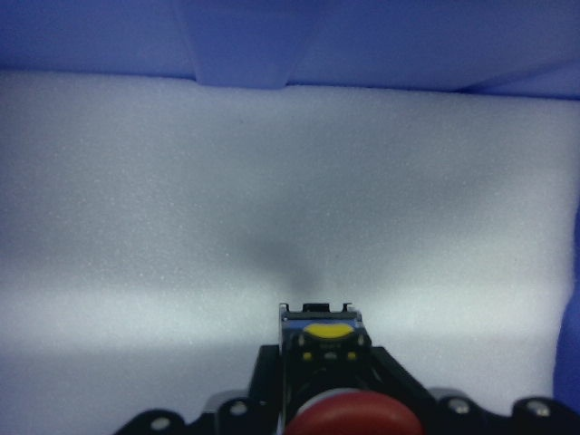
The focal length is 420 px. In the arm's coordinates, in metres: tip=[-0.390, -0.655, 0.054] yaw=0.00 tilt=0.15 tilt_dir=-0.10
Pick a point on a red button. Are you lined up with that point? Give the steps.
Red button: pixel (350, 412)
Where the gripper would land: (311, 346)
Error right in the image ≈ -0.006 m, ignoring height (the point only appears right of the landing spot because of the viewpoint)
Error up in the image ≈ 0.018 m, ignoring height (the point only appears below the landing spot because of the viewpoint)
Image right, in the arm's axes = (cos(yaw), sin(yaw)) = (cos(0.00), sin(0.00)) = (1.000, 0.000)
Image up, in the arm's axes = (-sin(yaw), cos(yaw)) = (0.000, 1.000)
Move = error right × image right + error up × image up = -0.006 × (1.000, 0.000) + 0.018 × (0.000, 1.000) = (-0.006, 0.018) m
New position = tip + move = (-0.390, -0.655) + (-0.006, 0.018) = (-0.396, -0.637) m
Distance to move = √((-0.006)² + 0.018²) = 0.019 m
Lined up (within 0.02 m)? 0.019 < 0.02, so yes
